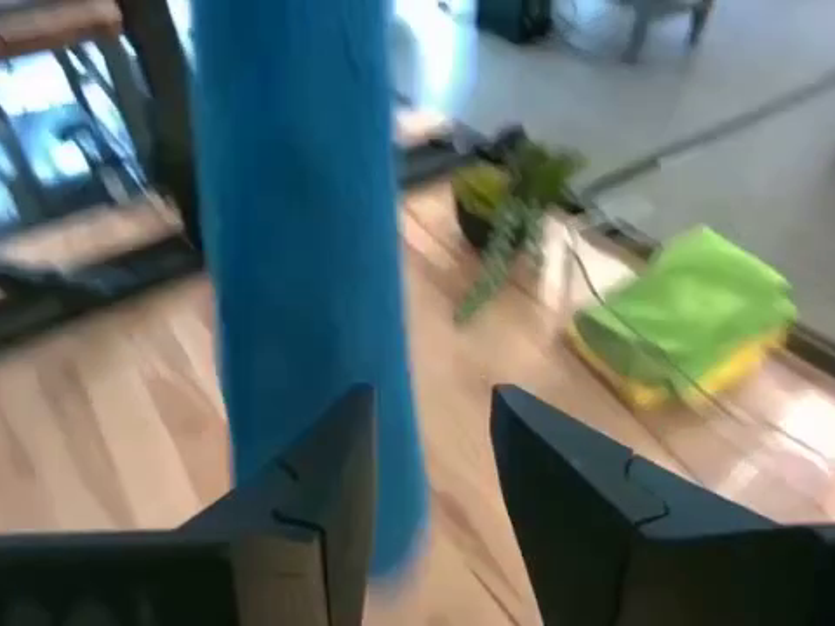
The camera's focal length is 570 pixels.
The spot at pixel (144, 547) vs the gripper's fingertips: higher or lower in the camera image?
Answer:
lower
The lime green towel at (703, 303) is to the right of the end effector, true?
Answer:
yes
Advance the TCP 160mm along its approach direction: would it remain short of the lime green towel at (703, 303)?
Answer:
yes
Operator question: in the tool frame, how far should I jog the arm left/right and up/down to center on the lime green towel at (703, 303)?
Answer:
234mm right; 95mm down
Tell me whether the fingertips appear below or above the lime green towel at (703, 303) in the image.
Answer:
below
